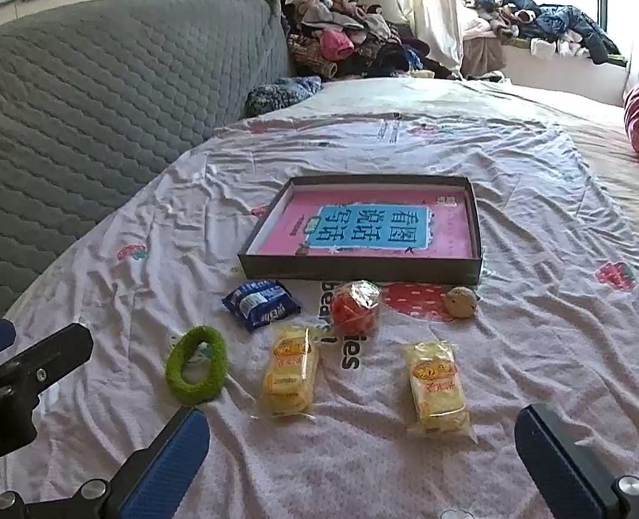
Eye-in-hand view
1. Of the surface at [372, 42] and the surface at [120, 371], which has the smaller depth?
The surface at [120, 371]
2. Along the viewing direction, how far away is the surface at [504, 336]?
0.32 m
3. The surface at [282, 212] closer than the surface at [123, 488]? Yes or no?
No
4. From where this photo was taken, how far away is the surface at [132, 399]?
0.33 m
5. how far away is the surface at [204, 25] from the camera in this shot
1.13 m
